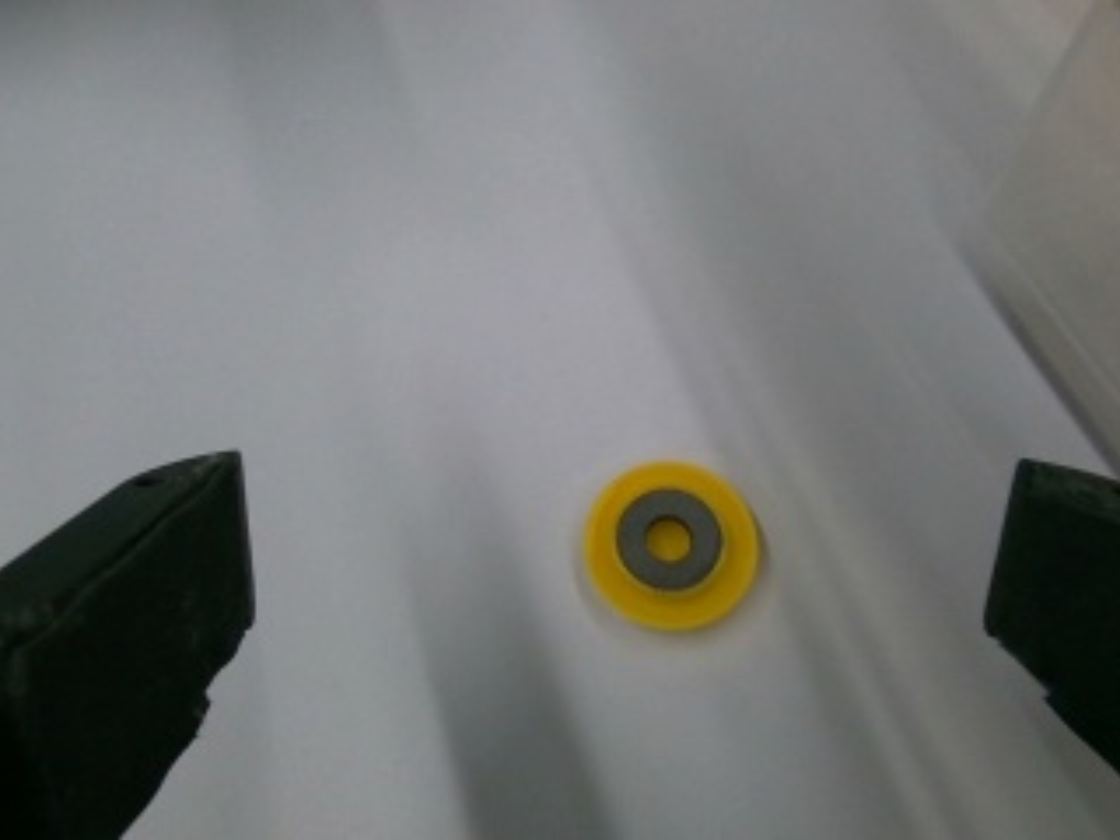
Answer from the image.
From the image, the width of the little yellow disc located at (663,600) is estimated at 1 inch.
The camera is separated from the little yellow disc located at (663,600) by 5 inches.
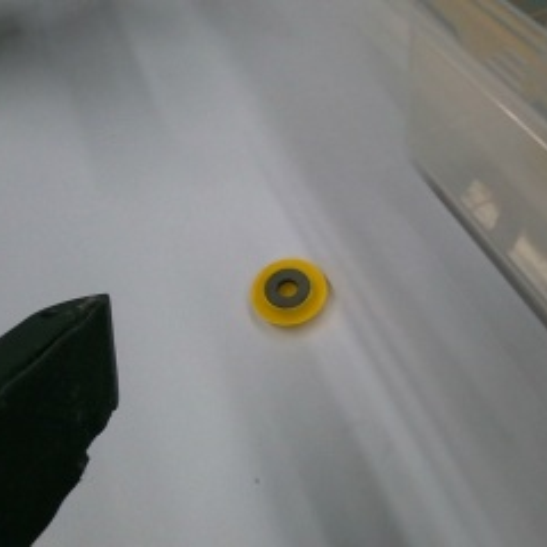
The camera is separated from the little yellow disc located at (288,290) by 8 inches.
